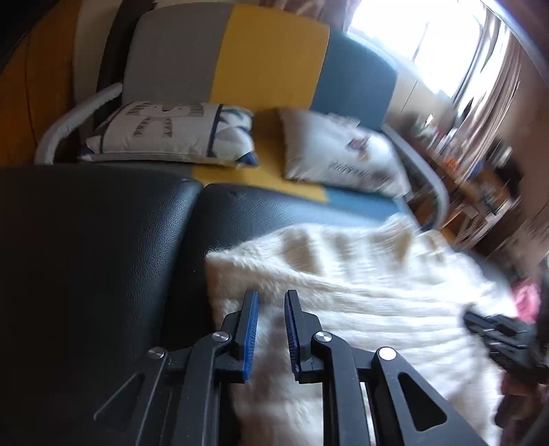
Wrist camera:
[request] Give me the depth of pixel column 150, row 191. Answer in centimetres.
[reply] Approximately 19.7 cm.
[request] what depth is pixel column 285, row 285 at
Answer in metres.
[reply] Its depth is about 0.134 m.
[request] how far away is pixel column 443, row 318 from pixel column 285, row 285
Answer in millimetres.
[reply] Close to 193 mm.
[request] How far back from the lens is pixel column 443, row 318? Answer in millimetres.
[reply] Depth: 162 mm.
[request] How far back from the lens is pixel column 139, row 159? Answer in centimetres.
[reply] 45.5 cm from the camera.
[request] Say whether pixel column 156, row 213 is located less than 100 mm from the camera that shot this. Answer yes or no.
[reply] no
